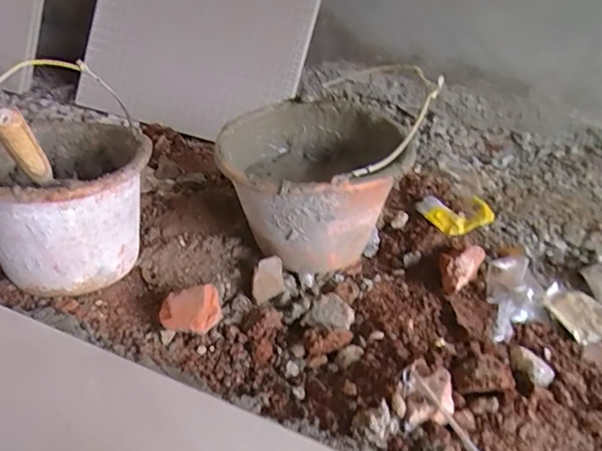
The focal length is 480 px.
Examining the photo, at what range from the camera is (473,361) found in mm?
608

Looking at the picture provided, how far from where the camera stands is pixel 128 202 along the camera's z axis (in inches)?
26.73

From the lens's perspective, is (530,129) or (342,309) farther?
(530,129)

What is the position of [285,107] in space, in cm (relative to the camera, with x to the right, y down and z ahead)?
(-2.5, -19.2, 78.5)

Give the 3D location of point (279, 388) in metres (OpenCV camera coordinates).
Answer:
(-0.026, 0.204, 0.602)

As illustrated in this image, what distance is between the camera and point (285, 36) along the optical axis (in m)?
1.121

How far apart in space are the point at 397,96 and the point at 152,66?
650 millimetres

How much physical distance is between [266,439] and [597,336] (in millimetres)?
496

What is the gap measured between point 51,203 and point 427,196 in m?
0.671

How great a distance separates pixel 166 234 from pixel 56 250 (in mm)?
220

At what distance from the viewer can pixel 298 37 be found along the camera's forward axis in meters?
1.105

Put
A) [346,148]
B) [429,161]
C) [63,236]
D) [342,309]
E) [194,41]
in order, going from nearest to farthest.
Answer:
[63,236]
[342,309]
[346,148]
[429,161]
[194,41]

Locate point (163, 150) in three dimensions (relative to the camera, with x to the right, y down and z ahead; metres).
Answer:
(-0.307, -0.167, 1.073)

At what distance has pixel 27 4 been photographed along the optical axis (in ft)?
4.630

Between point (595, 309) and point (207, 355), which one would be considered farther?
point (595, 309)

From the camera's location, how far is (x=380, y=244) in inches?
33.22

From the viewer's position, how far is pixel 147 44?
128.3 centimetres

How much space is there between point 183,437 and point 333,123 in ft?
1.759

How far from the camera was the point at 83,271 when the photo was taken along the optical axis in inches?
26.21

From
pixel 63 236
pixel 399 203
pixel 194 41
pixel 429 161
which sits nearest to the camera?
pixel 63 236

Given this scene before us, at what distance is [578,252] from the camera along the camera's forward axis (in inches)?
32.77

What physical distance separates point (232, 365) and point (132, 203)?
27.1 cm
